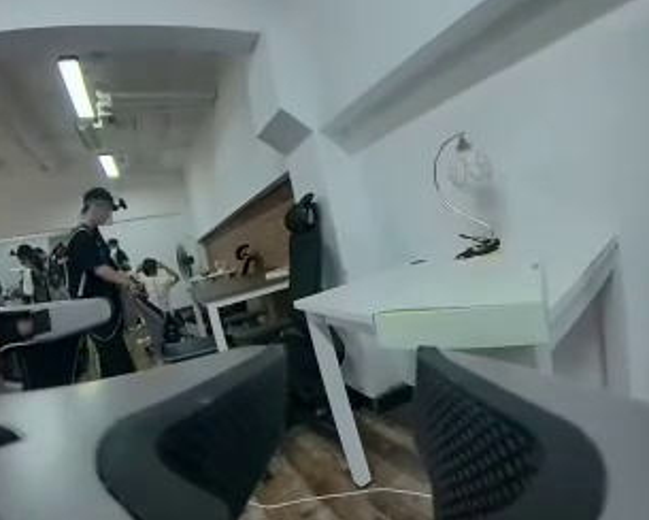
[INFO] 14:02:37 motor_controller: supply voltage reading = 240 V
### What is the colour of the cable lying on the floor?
The cable on the floor is white.

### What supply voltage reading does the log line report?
240 V

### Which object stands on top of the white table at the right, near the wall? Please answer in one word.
Lamp

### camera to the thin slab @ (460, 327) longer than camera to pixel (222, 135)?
No

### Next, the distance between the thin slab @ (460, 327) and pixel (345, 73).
The distance is about 1.2 metres.

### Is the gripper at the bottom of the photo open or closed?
It is open.

